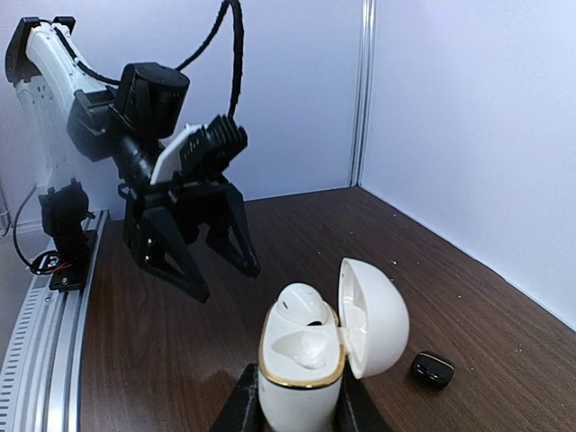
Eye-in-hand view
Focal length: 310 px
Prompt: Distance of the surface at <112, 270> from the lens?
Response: 46.7 cm.

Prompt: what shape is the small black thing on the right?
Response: It's a rounded oblong.

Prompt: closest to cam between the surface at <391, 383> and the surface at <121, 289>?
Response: The surface at <391, 383>.

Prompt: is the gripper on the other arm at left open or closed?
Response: It's open, with its fingers apart.

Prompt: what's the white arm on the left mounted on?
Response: a silver metal rail

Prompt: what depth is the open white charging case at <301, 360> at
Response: 7.2 cm.

